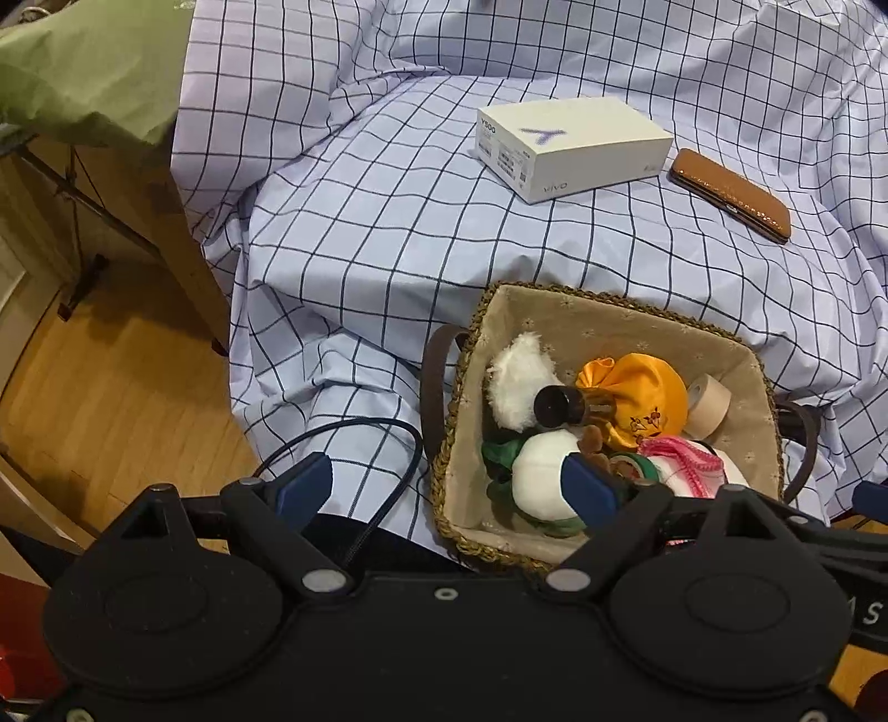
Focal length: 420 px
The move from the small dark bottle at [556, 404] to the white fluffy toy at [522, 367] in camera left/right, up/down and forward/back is 1.8 cm left, 2.2 cm up and 1.5 cm forward.
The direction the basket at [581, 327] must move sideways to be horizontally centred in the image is left.
